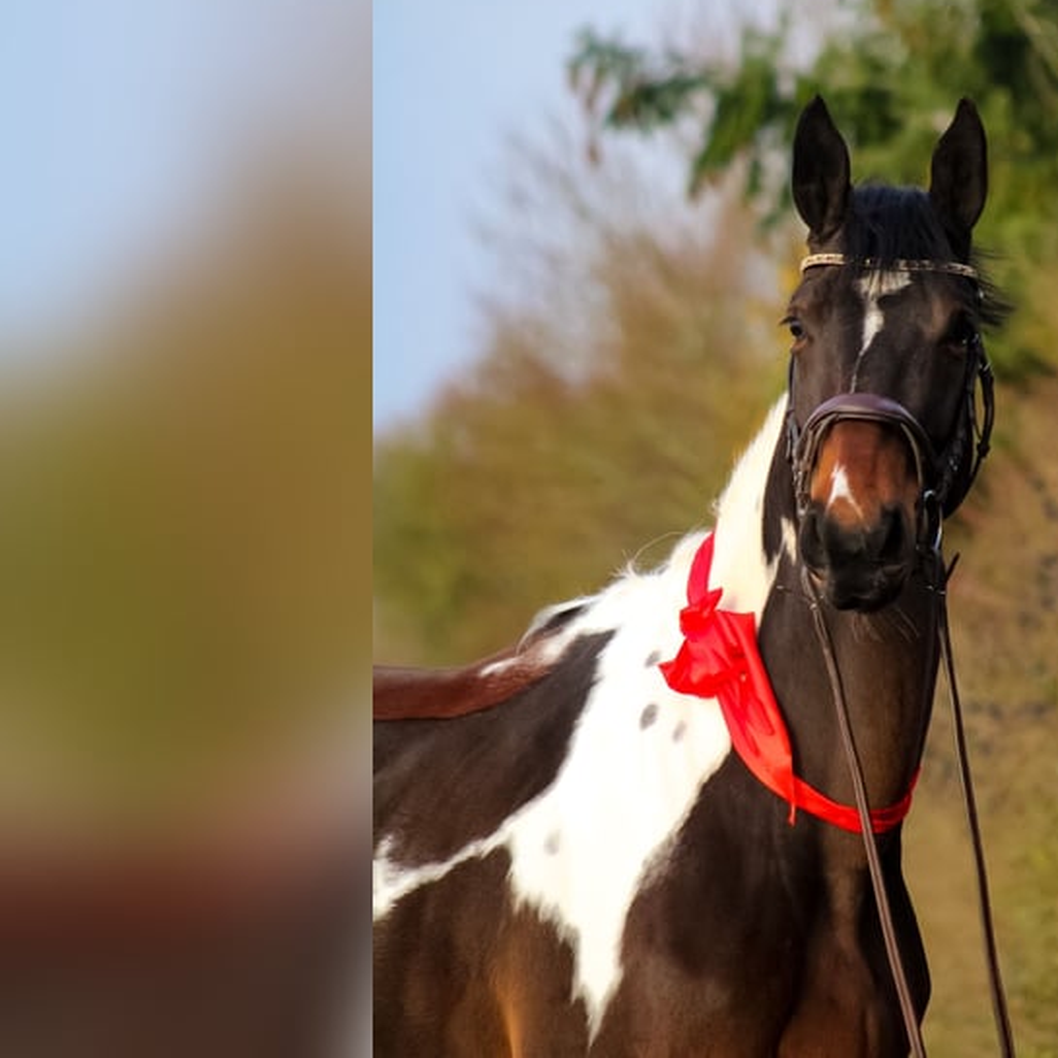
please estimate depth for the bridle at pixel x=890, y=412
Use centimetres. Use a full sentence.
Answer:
Measured from the camera, the bridle at pixel x=890, y=412 is 265.6 centimetres away.
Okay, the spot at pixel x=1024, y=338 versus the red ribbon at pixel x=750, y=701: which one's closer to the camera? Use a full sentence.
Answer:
In the depth comparison of the spot at pixel x=1024, y=338 and the red ribbon at pixel x=750, y=701, the closer one is the red ribbon at pixel x=750, y=701.
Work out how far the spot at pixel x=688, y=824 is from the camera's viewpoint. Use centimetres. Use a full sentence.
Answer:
The spot at pixel x=688, y=824 has a depth from the camera of 289.8 centimetres.
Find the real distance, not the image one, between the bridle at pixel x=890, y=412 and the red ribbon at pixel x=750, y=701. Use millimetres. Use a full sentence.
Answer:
Going straight from the bridle at pixel x=890, y=412 to the red ribbon at pixel x=750, y=701 covers 475 millimetres.
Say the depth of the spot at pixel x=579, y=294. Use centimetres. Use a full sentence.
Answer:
The camera sees the spot at pixel x=579, y=294 at a depth of 412.8 centimetres.
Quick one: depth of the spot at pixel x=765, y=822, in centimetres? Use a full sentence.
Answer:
The depth of the spot at pixel x=765, y=822 is 285.2 centimetres.
